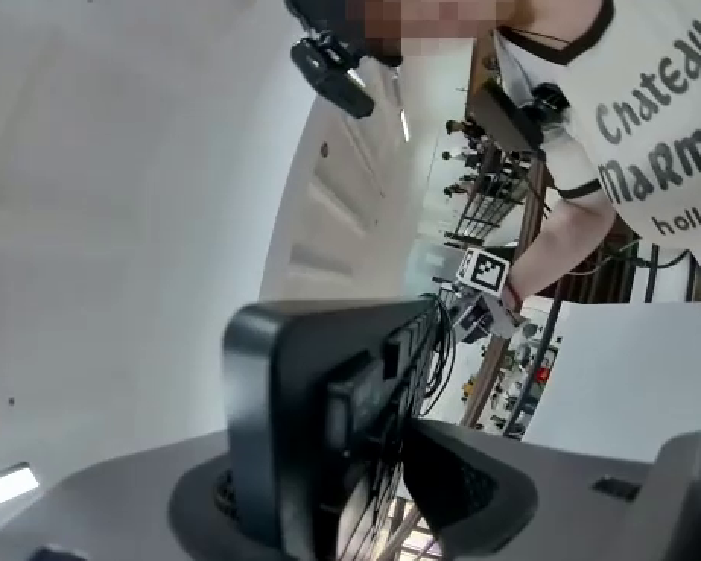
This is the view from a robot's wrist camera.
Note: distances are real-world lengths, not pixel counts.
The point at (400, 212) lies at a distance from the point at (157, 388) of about 7867 millimeters.
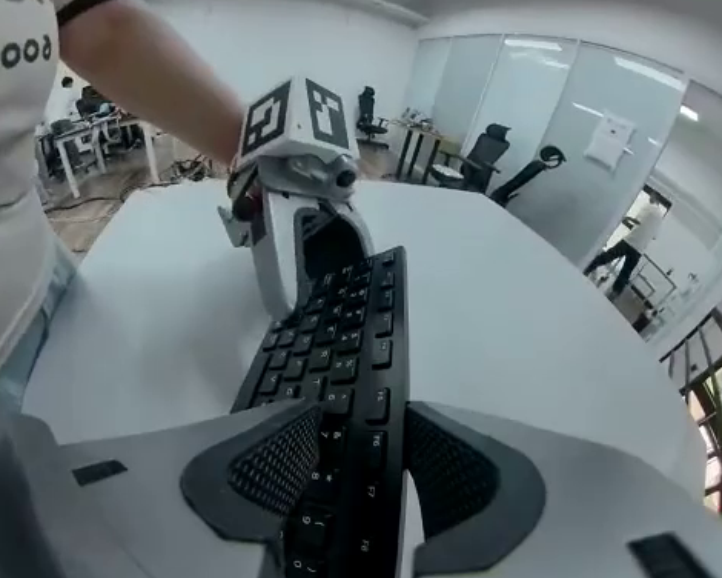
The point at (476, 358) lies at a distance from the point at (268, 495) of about 256 millimeters.
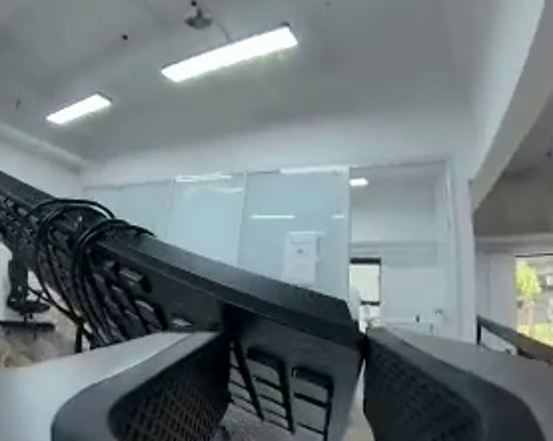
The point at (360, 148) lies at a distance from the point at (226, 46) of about 1580 millimeters.
